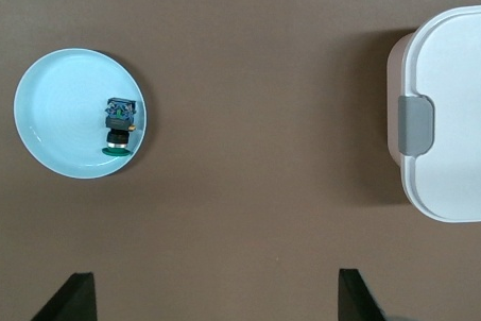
Set the gripper width for the plate: how wide is it?
18.8 cm
What depth does the camera see the plate at?
59.1 cm
Tell me how far into the scene the switch sits, measured from the camera.
56.2 cm
